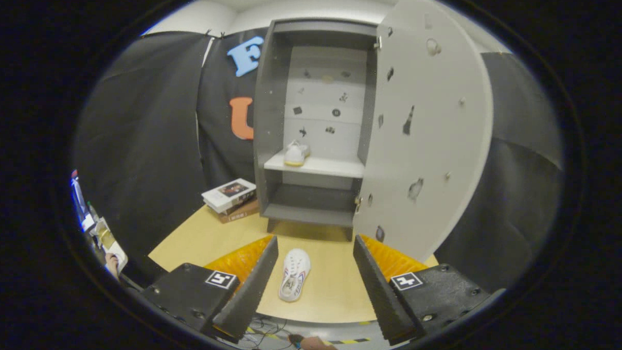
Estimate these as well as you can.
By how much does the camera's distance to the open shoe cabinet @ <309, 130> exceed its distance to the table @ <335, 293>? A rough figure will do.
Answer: 36cm
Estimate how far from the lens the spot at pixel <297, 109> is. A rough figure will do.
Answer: 70cm
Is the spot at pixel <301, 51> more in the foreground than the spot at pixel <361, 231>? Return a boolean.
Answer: false
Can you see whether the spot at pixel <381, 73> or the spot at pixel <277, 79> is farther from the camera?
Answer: the spot at pixel <277, 79>
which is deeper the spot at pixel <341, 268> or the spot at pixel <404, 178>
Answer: the spot at pixel <341, 268>
